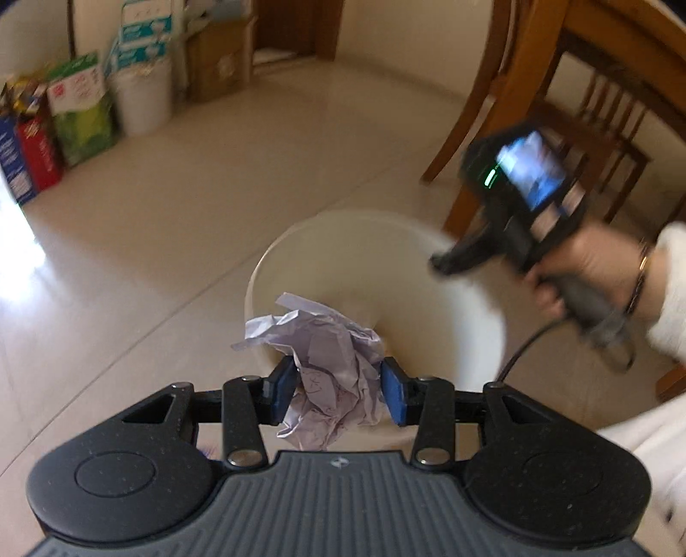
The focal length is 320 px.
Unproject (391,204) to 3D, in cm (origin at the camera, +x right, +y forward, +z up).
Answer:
(13.1, 82.5, 22.0)

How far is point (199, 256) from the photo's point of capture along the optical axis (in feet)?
2.058

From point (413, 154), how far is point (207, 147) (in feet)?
2.239

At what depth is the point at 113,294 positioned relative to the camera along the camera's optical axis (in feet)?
1.764

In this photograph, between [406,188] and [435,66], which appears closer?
[406,188]

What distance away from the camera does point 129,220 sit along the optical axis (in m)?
0.674

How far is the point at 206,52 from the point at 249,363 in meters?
1.248

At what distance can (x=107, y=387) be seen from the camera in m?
0.425

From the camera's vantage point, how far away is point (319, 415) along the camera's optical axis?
14.2cm

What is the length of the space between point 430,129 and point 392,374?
132.2 cm

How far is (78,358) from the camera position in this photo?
0.442m

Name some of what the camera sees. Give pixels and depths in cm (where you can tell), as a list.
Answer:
- chair (582, 139): 59.5 cm
- cardboard box (218, 60): 105.1 cm
- white trash bin (343, 249)
- white bucket (143, 99): 85.7 cm

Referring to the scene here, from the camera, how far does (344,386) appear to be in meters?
0.139

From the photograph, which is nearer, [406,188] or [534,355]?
[534,355]

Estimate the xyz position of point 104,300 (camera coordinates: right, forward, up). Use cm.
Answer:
(-47.9, 52.6, -2.6)

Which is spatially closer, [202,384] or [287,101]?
[202,384]

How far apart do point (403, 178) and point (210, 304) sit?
2.138 ft

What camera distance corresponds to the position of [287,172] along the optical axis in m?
0.854
